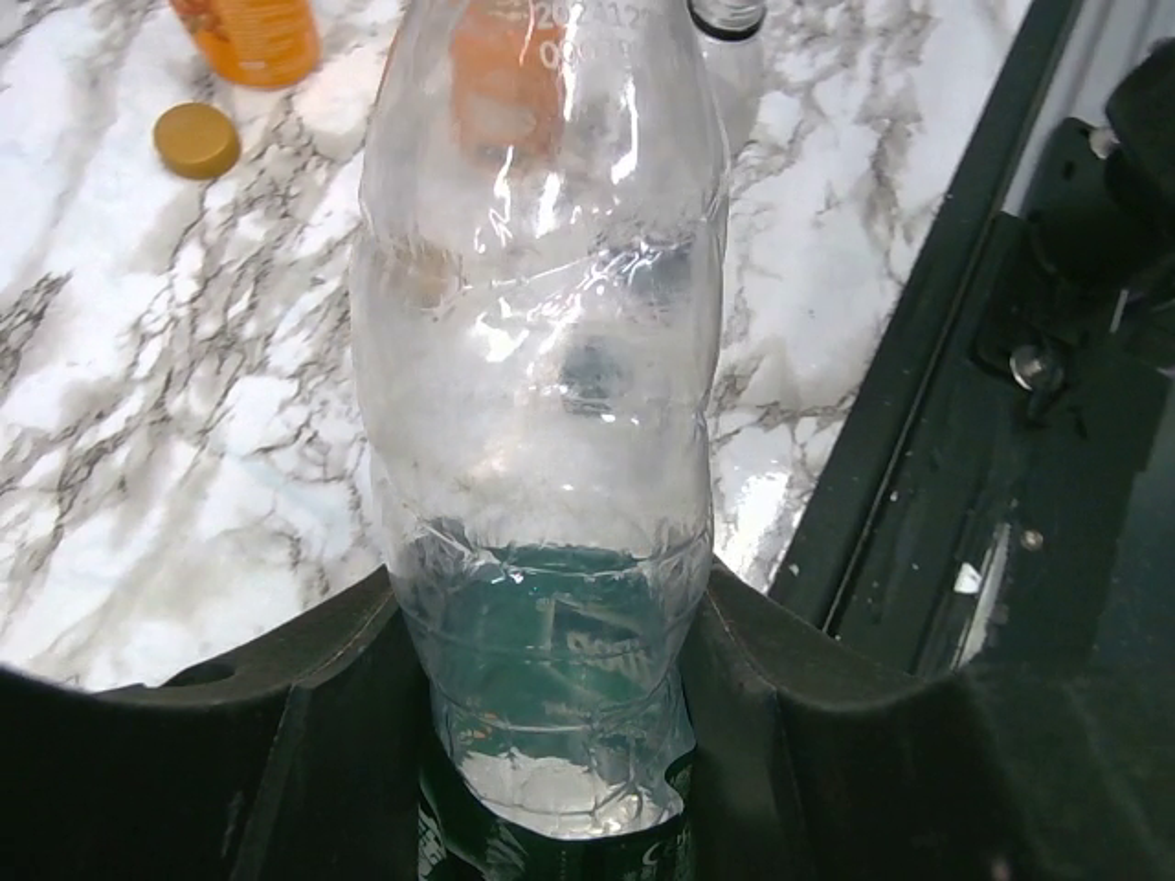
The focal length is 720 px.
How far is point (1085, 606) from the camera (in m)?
0.365
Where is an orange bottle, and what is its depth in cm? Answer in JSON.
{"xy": [259, 44], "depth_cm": 36.6}
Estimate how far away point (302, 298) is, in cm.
36.2
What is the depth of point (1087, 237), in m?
0.388
